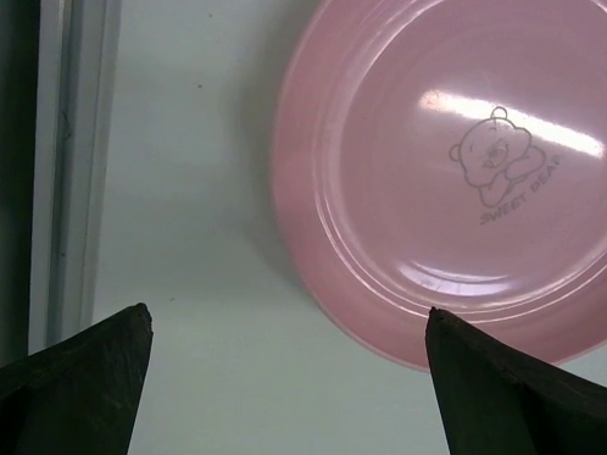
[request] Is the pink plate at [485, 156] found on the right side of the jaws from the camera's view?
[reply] Yep.
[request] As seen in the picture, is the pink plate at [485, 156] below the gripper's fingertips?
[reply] Nope.
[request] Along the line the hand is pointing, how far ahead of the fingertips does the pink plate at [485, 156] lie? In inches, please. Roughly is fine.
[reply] About 3 in.
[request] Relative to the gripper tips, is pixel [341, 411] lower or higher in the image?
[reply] Lower.
